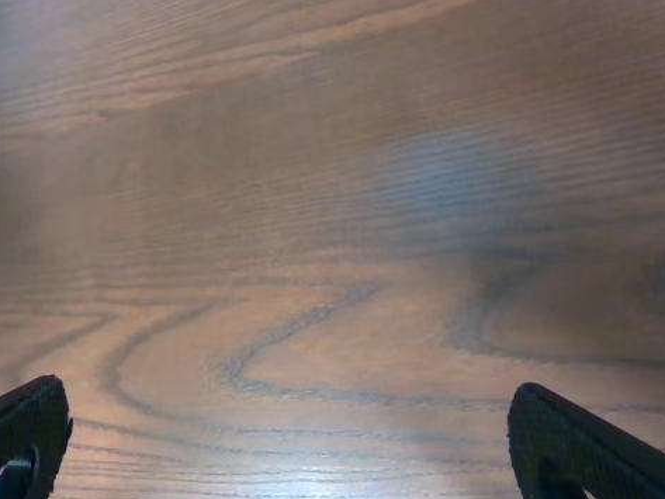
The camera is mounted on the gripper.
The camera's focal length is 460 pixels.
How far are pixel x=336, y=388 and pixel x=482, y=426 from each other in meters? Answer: 0.076 m.
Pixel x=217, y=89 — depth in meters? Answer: 0.354 m.
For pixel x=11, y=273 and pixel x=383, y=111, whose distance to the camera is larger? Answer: Pixel x=11, y=273.
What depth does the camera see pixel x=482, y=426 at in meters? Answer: 0.233 m.
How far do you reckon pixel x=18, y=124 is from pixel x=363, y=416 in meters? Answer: 0.428 m.
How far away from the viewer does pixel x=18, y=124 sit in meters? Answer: 0.420 m.
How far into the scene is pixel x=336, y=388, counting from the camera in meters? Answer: 0.258 m.
